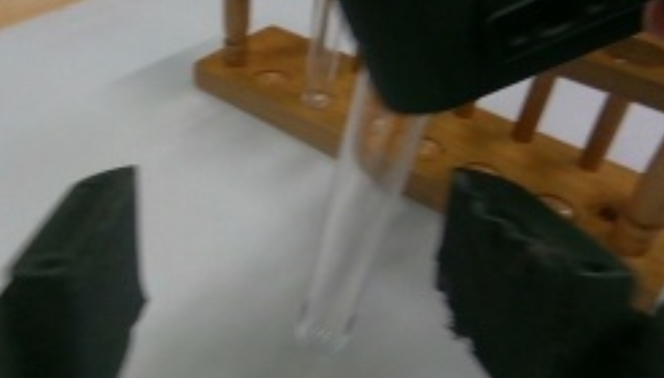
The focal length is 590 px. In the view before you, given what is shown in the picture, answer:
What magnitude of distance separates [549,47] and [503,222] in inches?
1.04

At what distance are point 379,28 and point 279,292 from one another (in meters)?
0.150

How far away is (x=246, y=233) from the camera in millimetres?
246

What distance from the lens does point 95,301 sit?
7.4cm

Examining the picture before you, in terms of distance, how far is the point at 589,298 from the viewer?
0.074 metres

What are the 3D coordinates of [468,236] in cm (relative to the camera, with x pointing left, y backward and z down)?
(-2.1, -9.5, 0.7)

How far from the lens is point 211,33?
1.248 ft

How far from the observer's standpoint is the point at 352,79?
32.2 cm

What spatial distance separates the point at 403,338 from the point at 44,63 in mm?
267

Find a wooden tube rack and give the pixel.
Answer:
(476, 157)

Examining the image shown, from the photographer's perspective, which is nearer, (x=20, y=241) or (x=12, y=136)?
(x=20, y=241)

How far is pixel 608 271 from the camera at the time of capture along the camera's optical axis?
2.94 inches

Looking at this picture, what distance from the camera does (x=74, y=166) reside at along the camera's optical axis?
267 millimetres

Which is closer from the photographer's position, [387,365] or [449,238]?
[449,238]

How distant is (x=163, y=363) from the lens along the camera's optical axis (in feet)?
0.637

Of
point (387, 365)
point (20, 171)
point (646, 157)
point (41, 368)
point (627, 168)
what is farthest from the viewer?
point (646, 157)

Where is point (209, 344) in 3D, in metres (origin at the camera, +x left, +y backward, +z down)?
(0.044, -0.202, 0.055)

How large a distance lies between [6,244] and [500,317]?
0.209 m
